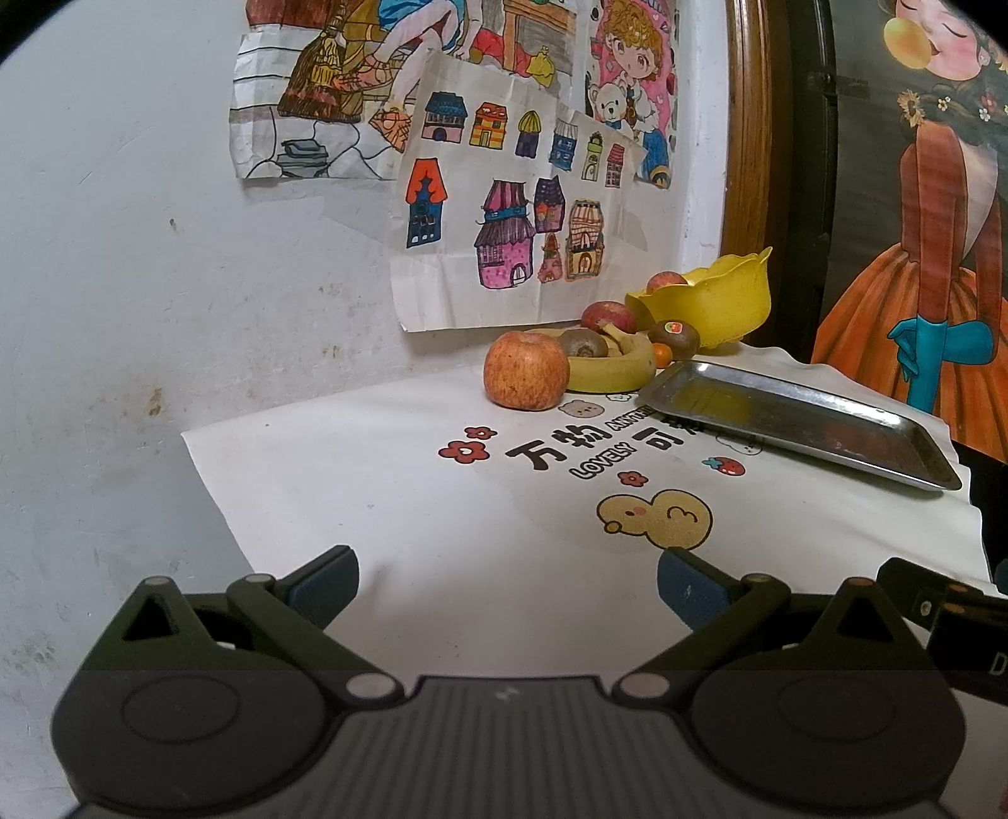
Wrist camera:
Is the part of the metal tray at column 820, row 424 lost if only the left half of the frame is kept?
yes

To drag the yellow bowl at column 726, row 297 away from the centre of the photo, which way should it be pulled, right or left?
right

